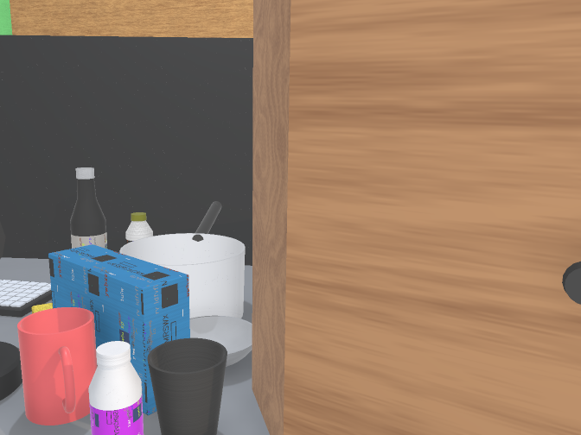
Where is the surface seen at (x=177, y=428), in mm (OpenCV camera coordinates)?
(-112, 209, 526)

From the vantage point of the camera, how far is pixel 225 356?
1.774 feet

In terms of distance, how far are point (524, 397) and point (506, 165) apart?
165 millimetres

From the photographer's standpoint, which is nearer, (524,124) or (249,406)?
(524,124)

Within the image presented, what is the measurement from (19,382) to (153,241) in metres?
0.343

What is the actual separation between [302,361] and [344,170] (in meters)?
0.175

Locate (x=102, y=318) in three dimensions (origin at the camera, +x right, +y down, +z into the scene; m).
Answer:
(-0.223, 0.120, 0.630)

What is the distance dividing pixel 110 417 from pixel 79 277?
0.222 m

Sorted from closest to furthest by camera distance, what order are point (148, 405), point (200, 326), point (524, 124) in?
1. point (524, 124)
2. point (148, 405)
3. point (200, 326)

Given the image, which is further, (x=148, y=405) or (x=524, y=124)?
(x=148, y=405)

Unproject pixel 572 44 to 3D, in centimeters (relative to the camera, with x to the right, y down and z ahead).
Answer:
(17.3, -10.6, 32.5)

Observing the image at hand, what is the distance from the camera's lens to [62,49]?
1306mm

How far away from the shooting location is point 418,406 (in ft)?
1.377

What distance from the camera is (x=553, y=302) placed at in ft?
1.167

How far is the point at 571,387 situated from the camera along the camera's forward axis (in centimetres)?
35.9

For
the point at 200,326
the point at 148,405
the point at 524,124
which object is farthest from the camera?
the point at 200,326

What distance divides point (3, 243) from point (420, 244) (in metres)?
0.466

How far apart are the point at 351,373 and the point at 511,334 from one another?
0.445ft

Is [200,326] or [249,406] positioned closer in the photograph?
[249,406]

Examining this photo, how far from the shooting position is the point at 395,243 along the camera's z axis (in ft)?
1.332

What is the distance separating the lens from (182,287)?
61.1 centimetres

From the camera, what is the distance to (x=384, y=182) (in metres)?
0.402

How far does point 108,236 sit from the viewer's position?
1.398 m
